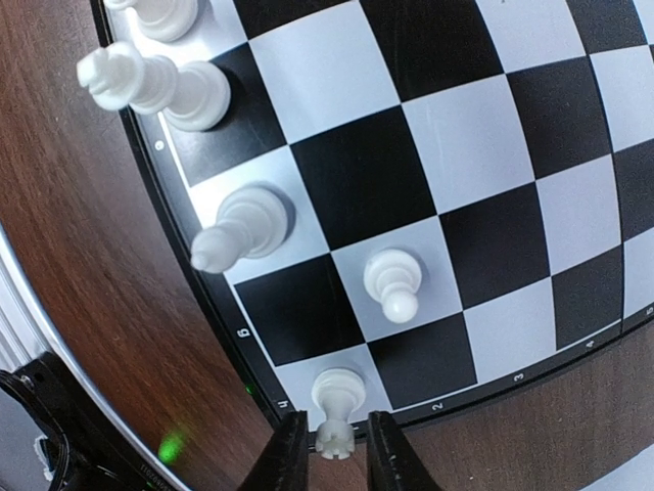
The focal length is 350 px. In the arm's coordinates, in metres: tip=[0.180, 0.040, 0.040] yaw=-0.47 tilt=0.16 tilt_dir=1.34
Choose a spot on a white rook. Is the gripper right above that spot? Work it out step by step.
White rook: pixel (335, 404)
Spot straight below the gripper: (337, 428)
Error right in the picture ≈ -0.001 m
Error up in the picture ≈ 0.005 m
Picture right, in the arm's axes = (cos(yaw), sin(yaw)) = (cos(-0.47), sin(-0.47)) = (0.892, -0.453)
Picture up, in the arm's axes = (-sin(yaw), cos(yaw)) = (0.453, 0.892)
Move = error right × picture right + error up × picture up = -0.001 × (0.892, -0.453) + 0.005 × (0.453, 0.892) = (0.001, 0.005) m
Target = tip + move = (0.180, 0.040) + (0.001, 0.005) = (0.181, 0.045) m
Distance to move = √(0.001² + 0.005²) = 0.005 m
Lined up (within 0.02 m)? 0.005 < 0.02, so yes
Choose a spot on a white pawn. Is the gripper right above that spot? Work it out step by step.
White pawn: pixel (394, 287)
Spot straight below the gripper: (337, 428)
Error right in the picture ≈ 0.014 m
Error up in the picture ≈ 0.045 m
Picture right, in the arm's axes = (cos(yaw), sin(yaw)) = (cos(-0.47), sin(-0.47)) = (0.892, -0.453)
Picture up, in the arm's axes = (-sin(yaw), cos(yaw)) = (0.453, 0.892)
Move = error right × picture right + error up × picture up = 0.014 × (0.892, -0.453) + 0.045 × (0.453, 0.892) = (0.033, 0.034) m
Target = tip + move = (0.180, 0.040) + (0.033, 0.034) = (0.213, 0.074) m
Distance to move = √(0.033² + 0.034²) = 0.047 m
Lined up (within 0.02 m)? 0.047 ≥ 0.02, so no
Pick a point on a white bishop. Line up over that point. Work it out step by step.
White bishop: pixel (241, 229)
Spot straight below the gripper: (337, 428)
Error right in the picture ≈ -0.021 m
Error up in the picture ≈ 0.060 m
Picture right, in the arm's axes = (cos(yaw), sin(yaw)) = (cos(-0.47), sin(-0.47)) = (0.892, -0.453)
Picture up, in the arm's axes = (-sin(yaw), cos(yaw)) = (0.453, 0.892)
Move = error right × picture right + error up × picture up = -0.021 × (0.892, -0.453) + 0.060 × (0.453, 0.892) = (0.008, 0.063) m
Target = tip + move = (0.180, 0.040) + (0.008, 0.063) = (0.188, 0.103) m
Distance to move = √(0.008² + 0.063²) = 0.064 m
Lined up before the move (within 0.02 m)? 0.064 ≥ 0.02, so no
